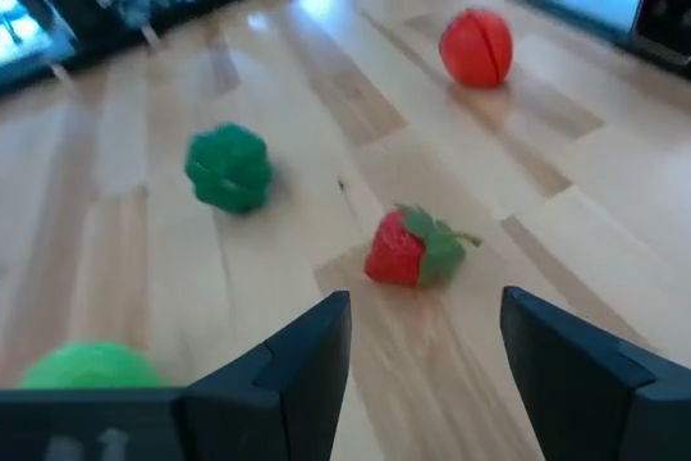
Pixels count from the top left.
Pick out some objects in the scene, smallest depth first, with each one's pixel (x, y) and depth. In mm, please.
green ball: [85, 365]; 150 mm
red strawberry: [410, 247]; 173 mm
green faceted object: [228, 168]; 223 mm
red ball: [476, 48]; 253 mm

